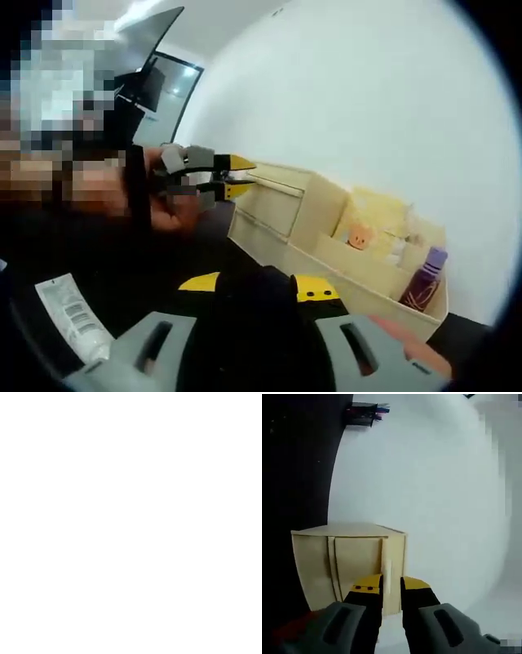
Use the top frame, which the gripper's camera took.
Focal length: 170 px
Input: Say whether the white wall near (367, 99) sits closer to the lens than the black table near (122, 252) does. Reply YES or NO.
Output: NO
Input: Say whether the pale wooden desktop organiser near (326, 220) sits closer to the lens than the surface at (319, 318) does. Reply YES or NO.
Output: NO
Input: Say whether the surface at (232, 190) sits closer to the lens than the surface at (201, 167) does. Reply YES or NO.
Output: NO
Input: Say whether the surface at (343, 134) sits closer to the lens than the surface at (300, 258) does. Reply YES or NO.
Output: NO
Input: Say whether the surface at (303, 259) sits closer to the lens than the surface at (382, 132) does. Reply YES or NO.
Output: YES
